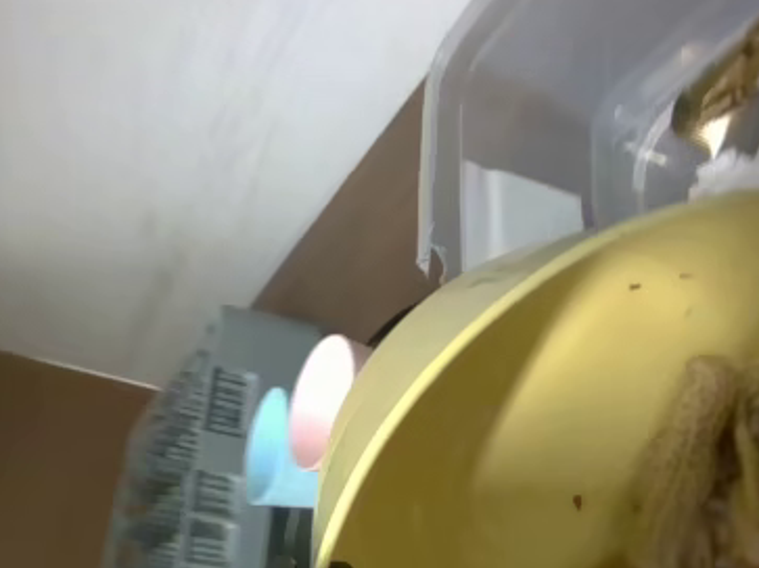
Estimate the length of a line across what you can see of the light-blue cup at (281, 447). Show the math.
True size: about 7.7 cm
Endpoints: (281, 389), (281, 506)
Size in pixels = 506 - 389 = 117 px
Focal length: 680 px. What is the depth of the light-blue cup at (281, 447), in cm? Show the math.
Depth = focal length * true size / size in pixels = 680 * 7.7 / 117 = 44.8 cm
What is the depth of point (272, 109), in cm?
64.4
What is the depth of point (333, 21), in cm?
55.3
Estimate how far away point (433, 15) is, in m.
0.54
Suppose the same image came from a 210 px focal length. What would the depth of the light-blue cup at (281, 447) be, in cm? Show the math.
Depth = focal length * true size / size in pixels = 210 * 7.7 / 117 = 13.8 cm
